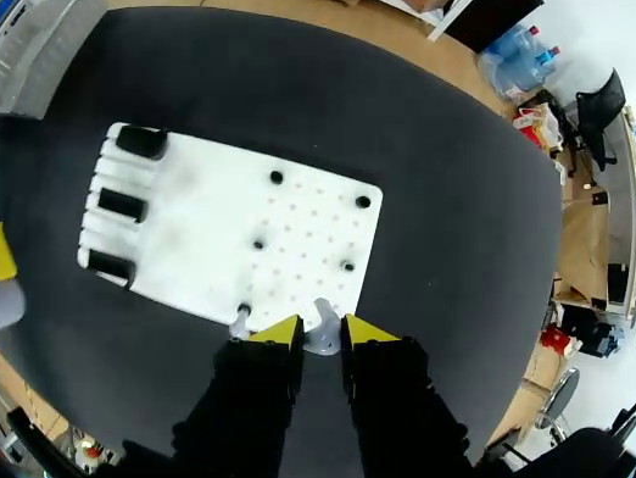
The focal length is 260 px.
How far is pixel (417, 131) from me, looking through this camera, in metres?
0.249 metres
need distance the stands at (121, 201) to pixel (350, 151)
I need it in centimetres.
22.1 centimetres
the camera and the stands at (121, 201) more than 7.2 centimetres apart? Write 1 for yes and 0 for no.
1
